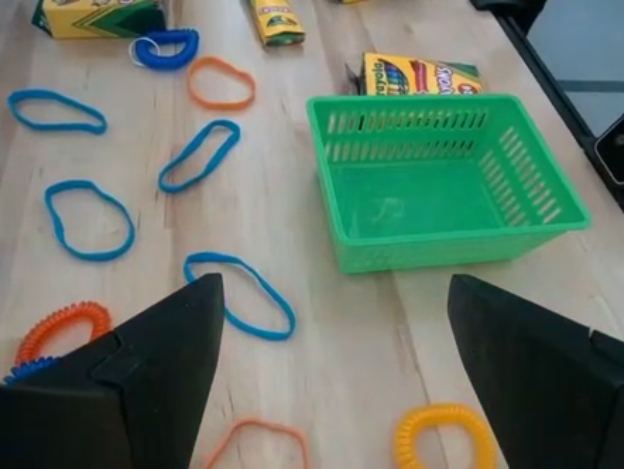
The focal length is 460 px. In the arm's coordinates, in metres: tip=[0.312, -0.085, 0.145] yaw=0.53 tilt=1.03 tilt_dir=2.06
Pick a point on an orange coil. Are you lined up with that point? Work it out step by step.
Orange coil: pixel (86, 311)
Where the gripper would land, going straight down: (300, 449)
Error right in the picture ≈ -0.121 m
Error up in the picture ≈ 0.066 m
Picture right, in the arm's axes = (cos(yaw), sin(yaw)) = (cos(0.53), sin(0.53)) = (0.863, 0.506)
Picture up, in the arm's axes = (-sin(yaw), cos(yaw)) = (-0.506, 0.863)
Move = error right × picture right + error up × picture up = -0.121 × (0.863, 0.506) + 0.066 × (-0.506, 0.863) = (-0.138, -0.004) m
Goal = tip + move = (0.312, -0.085) + (-0.138, -0.004) = (0.174, -0.089) m
Length of the move = √((-0.138)² + (-0.004)²) = 0.138 m
Lined up (within 0.02 m)? 0.138 ≥ 0.02, so no
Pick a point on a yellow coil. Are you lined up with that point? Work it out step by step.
Yellow coil: pixel (428, 417)
Where the gripper would land, going straight down: (300, 449)
Error right in the picture ≈ 0.068 m
Error up in the picture ≈ 0.016 m
Picture right, in the arm's axes = (cos(yaw), sin(yaw)) = (cos(0.53), sin(0.53)) = (0.863, 0.506)
Picture up, in the arm's axes = (-sin(yaw), cos(yaw)) = (-0.506, 0.863)
Move = error right × picture right + error up × picture up = 0.068 × (0.863, 0.506) + 0.016 × (-0.506, 0.863) = (0.051, 0.048) m
Goal = tip + move = (0.312, -0.085) + (0.051, 0.048) = (0.363, -0.037) m
Length of the move = √(0.051² + 0.048²) = 0.070 m
Lined up (within 0.02 m)? 0.070 ≥ 0.02, so no
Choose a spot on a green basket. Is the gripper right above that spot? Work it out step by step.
Green basket: pixel (451, 192)
Where the gripper would land, going straight down: (300, 449)
Error right in the picture ≈ 0.110 m
Error up in the picture ≈ 0.171 m
Picture right, in the arm's axes = (cos(yaw), sin(yaw)) = (cos(0.53), sin(0.53)) = (0.863, 0.506)
Picture up, in the arm's axes = (-sin(yaw), cos(yaw)) = (-0.506, 0.863)
Move = error right × picture right + error up × picture up = 0.110 × (0.863, 0.506) + 0.171 × (-0.506, 0.863) = (0.008, 0.203) m
Goal = tip + move = (0.312, -0.085) + (0.008, 0.203) = (0.320, 0.118) m
Length of the move = √(0.008² + 0.203²) = 0.203 m
Lined up (within 0.02 m)? 0.203 ≥ 0.02, so no
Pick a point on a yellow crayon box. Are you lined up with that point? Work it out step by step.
Yellow crayon box: pixel (281, 31)
Where the gripper would land, going straight down: (300, 449)
Error right in the picture ≈ -0.018 m
Error up in the picture ≈ 0.332 m
Picture right, in the arm's axes = (cos(yaw), sin(yaw)) = (cos(0.53), sin(0.53)) = (0.863, 0.506)
Picture up, in the arm's axes = (-sin(yaw), cos(yaw)) = (-0.506, 0.863)
Move = error right × picture right + error up × picture up = -0.018 × (0.863, 0.506) + 0.332 × (-0.506, 0.863) = (-0.184, 0.277) m
Goal = tip + move = (0.312, -0.085) + (-0.184, 0.277) = (0.128, 0.192) m
Length of the move = √((-0.184)² + 0.277²) = 0.333 m
Lined up (within 0.02 m)? 0.333 ≥ 0.02, so no
